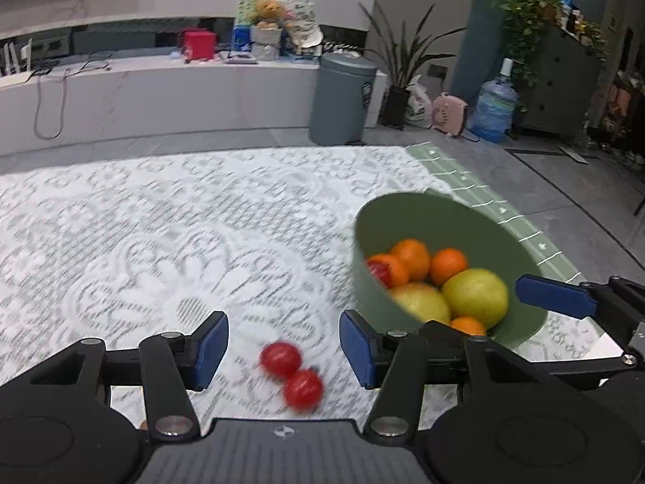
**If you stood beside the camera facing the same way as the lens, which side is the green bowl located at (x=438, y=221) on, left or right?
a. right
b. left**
a.

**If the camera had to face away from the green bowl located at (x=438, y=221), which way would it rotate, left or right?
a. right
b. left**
b.

